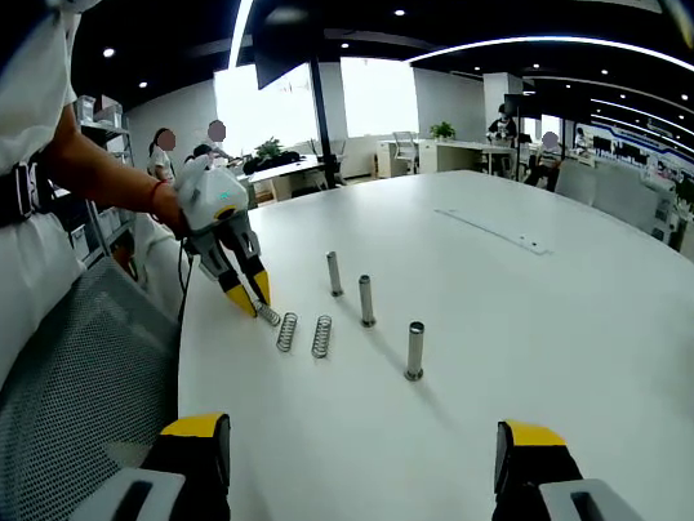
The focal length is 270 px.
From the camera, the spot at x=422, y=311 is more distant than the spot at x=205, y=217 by 46 mm.
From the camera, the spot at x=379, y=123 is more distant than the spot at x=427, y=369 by 4634 mm.
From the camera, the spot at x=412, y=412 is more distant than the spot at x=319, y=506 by 65 mm.
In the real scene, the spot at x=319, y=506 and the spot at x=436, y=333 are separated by 206 mm, point to point.
